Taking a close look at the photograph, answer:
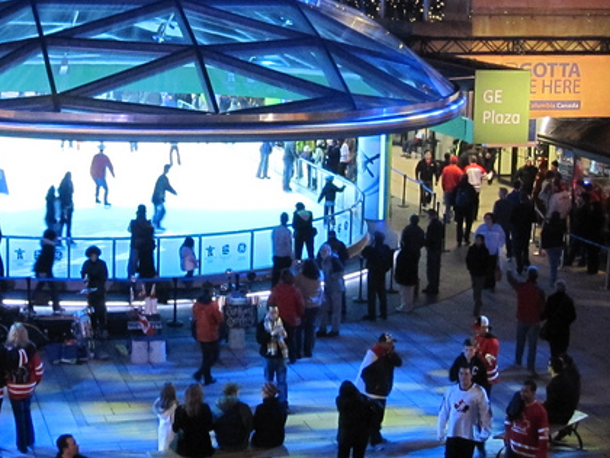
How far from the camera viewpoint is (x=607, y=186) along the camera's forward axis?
2497cm

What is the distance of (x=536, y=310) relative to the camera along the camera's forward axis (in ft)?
53.0

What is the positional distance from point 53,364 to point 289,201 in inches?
323

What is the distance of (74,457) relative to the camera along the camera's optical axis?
401 inches

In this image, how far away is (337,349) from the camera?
696 inches

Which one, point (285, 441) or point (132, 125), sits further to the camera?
point (132, 125)

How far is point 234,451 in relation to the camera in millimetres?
12349

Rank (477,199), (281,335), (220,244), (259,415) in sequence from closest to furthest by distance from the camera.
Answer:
(259,415) < (281,335) < (220,244) < (477,199)

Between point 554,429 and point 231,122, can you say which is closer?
point 554,429

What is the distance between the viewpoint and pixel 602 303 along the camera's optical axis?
20.6m

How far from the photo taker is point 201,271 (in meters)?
20.1

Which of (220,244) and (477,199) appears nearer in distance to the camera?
(220,244)

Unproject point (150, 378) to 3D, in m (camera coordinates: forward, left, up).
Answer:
(16.22, 1.93, -1.86)

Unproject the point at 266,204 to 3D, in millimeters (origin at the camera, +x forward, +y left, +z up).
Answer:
(23450, 698, 447)

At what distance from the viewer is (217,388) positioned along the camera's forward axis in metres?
15.8

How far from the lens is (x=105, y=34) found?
61.9 feet

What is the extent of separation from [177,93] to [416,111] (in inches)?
142

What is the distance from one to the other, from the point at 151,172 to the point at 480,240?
26.3ft

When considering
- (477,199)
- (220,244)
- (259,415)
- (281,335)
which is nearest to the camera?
(259,415)

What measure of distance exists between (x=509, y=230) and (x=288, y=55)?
17.6 ft

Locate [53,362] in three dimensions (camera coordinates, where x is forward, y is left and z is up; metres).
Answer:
(16.70, 3.25, -1.73)

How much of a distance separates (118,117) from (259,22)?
3.88 m

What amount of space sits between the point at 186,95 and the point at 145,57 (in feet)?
2.73
